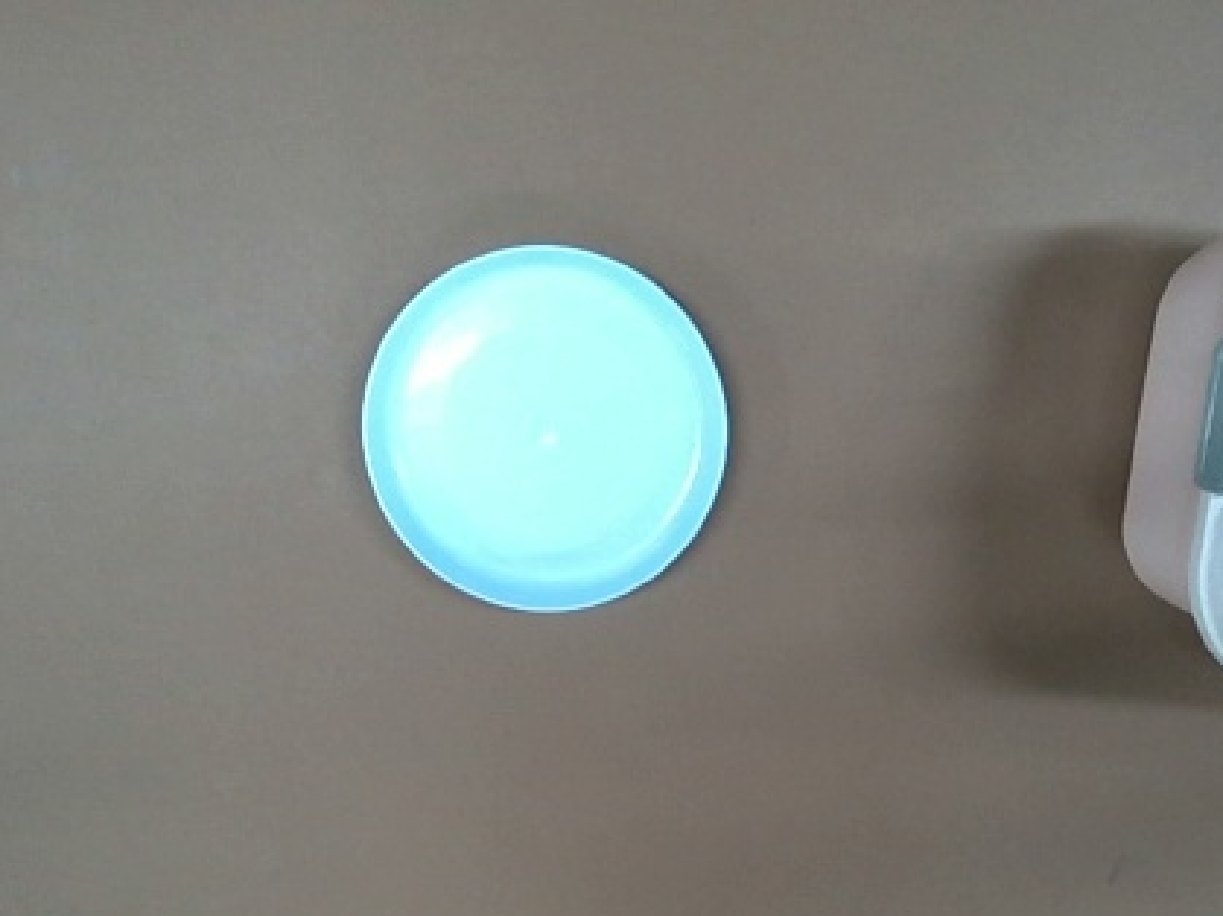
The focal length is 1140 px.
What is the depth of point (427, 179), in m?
0.571
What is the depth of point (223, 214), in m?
0.567
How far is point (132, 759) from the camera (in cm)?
61.1
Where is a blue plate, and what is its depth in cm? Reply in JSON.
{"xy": [541, 395], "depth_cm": 58.8}
